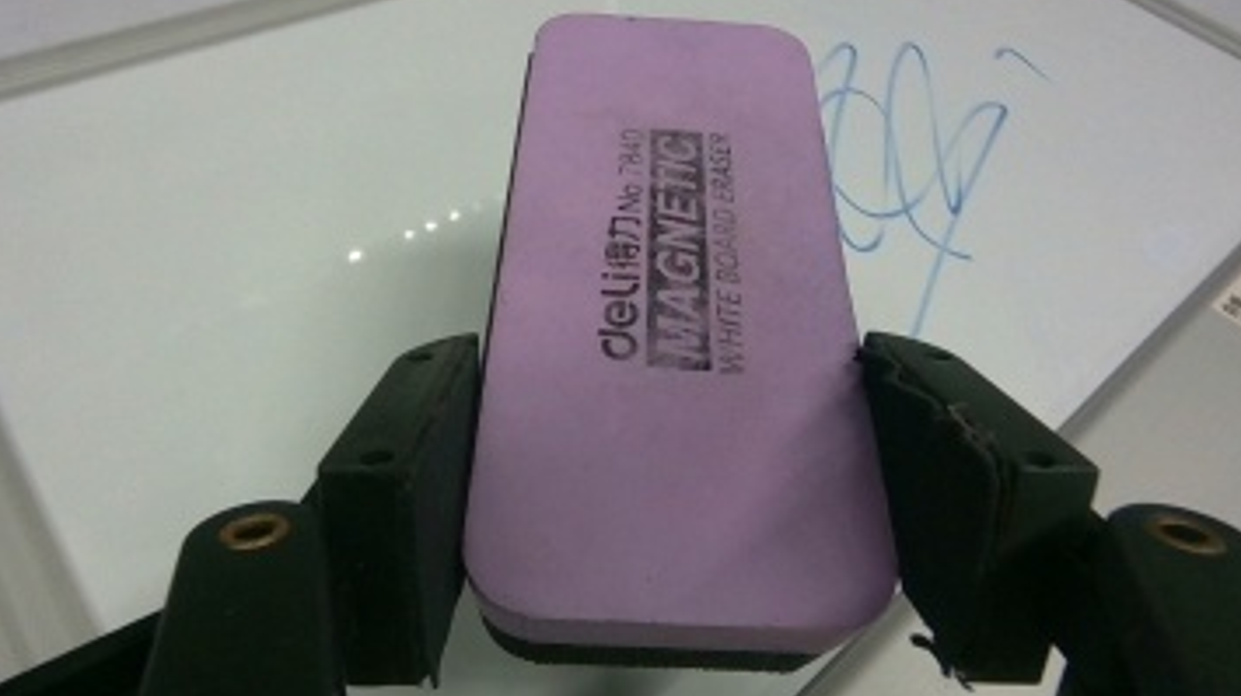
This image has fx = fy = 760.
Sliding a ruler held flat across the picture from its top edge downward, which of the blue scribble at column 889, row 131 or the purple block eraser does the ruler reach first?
the blue scribble
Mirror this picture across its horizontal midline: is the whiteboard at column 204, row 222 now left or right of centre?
left
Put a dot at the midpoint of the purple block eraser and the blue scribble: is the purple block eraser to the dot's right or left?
left
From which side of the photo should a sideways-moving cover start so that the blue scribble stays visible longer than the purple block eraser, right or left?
left
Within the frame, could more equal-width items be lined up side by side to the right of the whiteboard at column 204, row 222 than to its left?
yes
